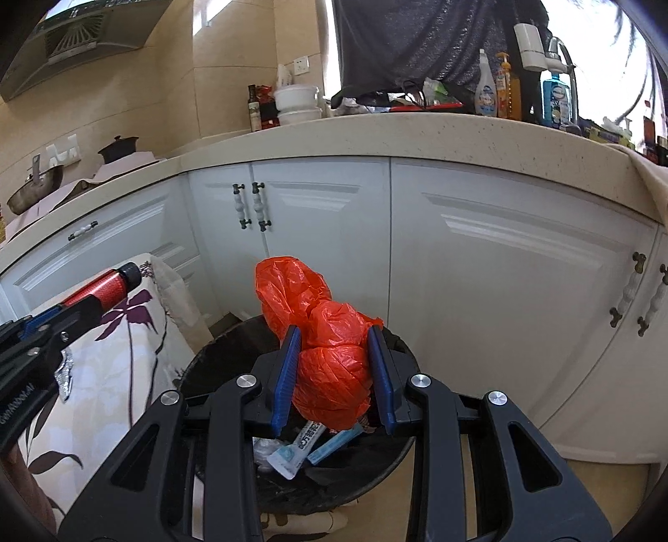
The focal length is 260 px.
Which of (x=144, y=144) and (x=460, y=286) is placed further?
(x=144, y=144)

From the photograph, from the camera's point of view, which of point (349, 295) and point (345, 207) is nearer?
point (345, 207)

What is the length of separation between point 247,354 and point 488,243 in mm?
369

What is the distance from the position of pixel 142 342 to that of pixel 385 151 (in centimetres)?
37.6

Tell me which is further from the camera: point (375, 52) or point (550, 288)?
point (375, 52)

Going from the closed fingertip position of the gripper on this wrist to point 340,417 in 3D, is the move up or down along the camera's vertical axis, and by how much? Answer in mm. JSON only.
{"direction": "down", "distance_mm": 29}

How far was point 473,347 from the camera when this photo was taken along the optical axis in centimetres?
39.8

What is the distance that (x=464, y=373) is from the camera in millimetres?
436

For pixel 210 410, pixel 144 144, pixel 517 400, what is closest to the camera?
pixel 210 410

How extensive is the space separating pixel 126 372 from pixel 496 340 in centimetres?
51.0

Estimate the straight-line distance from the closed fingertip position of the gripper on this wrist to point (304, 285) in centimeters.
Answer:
3.3

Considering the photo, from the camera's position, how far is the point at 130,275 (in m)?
0.134

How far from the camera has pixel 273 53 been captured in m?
0.877

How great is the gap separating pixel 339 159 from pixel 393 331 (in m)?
0.344

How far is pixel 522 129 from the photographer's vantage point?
194 millimetres

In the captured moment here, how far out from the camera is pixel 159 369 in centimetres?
21.1

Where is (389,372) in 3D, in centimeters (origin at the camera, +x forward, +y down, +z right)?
(8.1, 3.5, 1.8)

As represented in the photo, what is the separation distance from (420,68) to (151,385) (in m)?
1.084

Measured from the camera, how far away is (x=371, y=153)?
1.087ft

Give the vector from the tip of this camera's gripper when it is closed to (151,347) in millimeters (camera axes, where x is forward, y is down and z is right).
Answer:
(86, 48, -198)

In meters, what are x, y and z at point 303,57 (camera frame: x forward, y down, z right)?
(0.842, -0.931, -0.141)

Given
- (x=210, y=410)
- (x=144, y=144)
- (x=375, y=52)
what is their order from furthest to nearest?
(x=144, y=144) → (x=375, y=52) → (x=210, y=410)

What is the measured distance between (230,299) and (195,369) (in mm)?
751

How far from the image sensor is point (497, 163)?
0.236m

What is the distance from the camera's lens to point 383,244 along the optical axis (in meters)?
0.428

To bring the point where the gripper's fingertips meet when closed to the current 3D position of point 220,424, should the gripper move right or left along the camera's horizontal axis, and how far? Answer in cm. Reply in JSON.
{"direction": "left", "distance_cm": 3.2}

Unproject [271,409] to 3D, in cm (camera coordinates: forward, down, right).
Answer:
(6.6, 4.1, -1.9)
